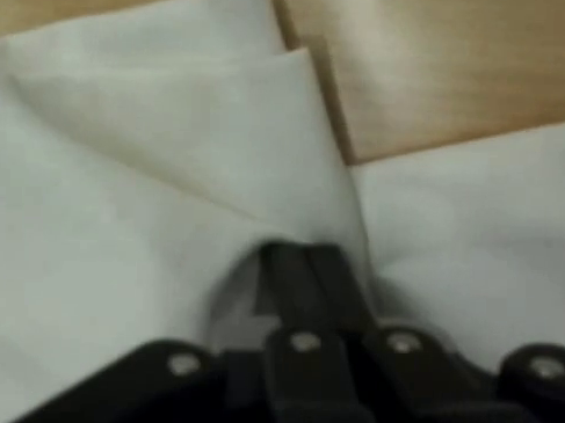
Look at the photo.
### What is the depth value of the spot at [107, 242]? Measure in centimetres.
17.5

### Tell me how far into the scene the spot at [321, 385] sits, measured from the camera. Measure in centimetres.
11.5

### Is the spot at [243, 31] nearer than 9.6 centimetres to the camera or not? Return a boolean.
False

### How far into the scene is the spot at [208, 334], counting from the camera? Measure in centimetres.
17.5

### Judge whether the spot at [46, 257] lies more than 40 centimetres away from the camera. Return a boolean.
False

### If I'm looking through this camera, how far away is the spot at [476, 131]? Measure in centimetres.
16.4

